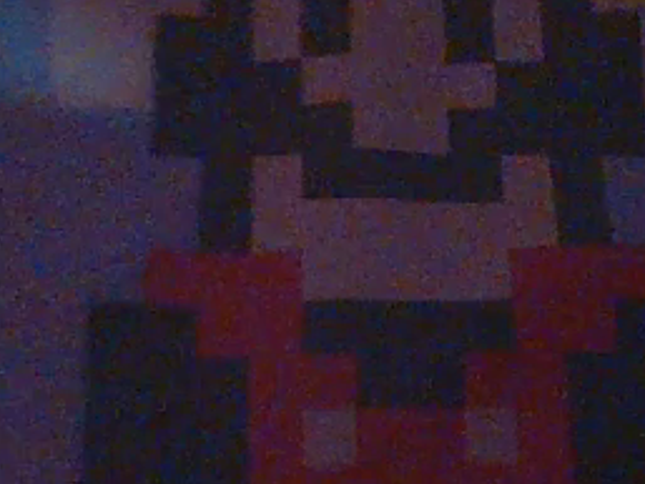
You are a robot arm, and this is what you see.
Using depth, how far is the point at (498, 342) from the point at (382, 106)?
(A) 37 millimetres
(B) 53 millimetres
A
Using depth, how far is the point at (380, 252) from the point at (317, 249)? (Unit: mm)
8 millimetres
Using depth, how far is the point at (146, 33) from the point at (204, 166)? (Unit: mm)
22 millimetres
